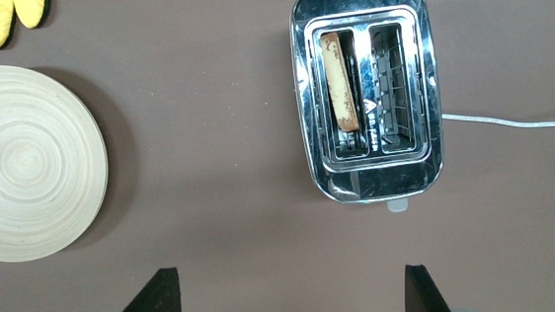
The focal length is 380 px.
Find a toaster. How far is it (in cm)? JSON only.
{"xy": [365, 114], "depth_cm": 41.7}
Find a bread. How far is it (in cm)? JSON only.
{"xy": [339, 80], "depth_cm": 38.7}
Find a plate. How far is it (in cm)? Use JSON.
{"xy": [43, 161], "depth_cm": 59.7}
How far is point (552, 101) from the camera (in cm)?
58.8
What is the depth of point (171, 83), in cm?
60.0
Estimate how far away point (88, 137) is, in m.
0.581
